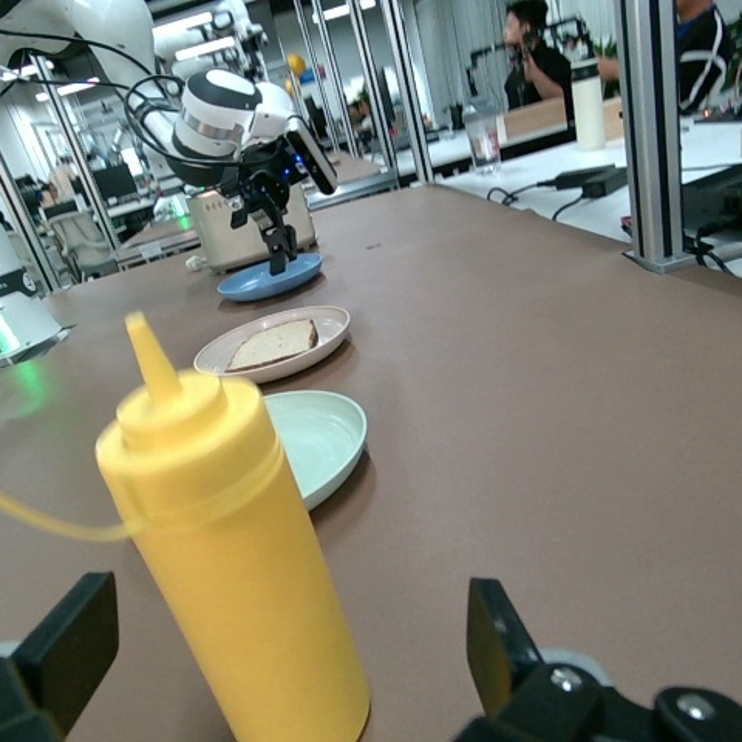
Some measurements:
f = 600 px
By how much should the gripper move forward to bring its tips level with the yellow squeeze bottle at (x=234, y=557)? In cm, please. 4 centimeters
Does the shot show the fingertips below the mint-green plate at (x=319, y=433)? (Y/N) Y
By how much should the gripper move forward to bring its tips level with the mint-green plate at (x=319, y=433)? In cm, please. 34 centimeters
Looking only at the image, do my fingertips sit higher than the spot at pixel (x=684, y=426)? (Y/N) N
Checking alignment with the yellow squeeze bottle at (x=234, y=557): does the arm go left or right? Left
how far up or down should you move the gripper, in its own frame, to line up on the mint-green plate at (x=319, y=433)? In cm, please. Down 3 centimeters
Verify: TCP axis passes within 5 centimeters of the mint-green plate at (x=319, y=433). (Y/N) Y
